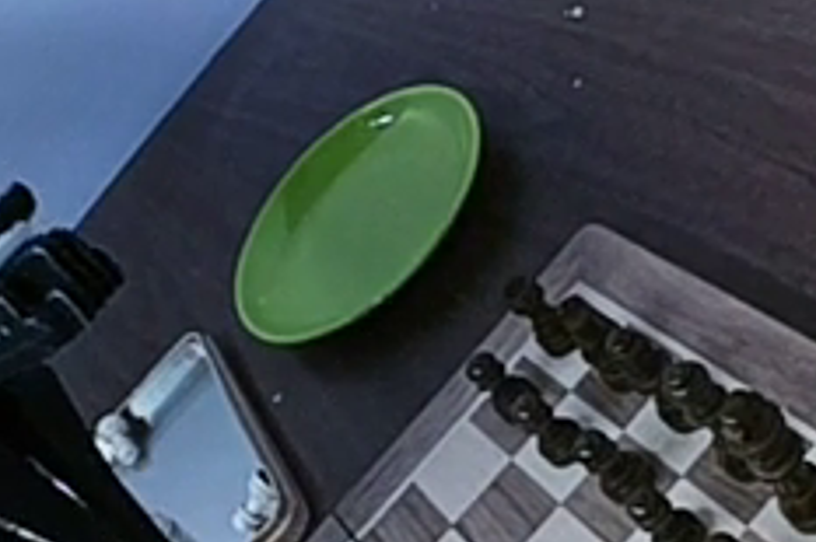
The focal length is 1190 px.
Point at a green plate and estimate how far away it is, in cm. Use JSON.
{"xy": [365, 201], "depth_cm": 58.8}
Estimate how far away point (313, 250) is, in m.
0.595
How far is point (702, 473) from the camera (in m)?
0.331
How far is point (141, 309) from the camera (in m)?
0.707
